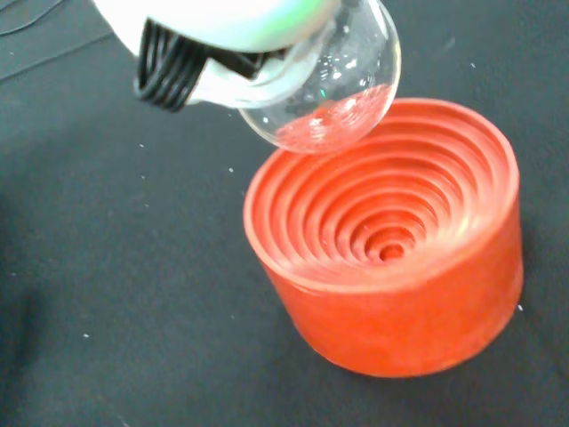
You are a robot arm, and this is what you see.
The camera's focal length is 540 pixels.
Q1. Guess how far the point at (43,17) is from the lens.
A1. roughly 56.2 cm

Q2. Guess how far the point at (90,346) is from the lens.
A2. roughly 24.6 cm

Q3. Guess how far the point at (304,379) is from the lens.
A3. roughly 20.3 cm

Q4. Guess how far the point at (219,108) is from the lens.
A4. roughly 34.6 cm

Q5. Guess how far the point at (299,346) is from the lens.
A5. roughly 21.3 cm

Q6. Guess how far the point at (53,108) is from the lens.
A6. roughly 41.7 cm

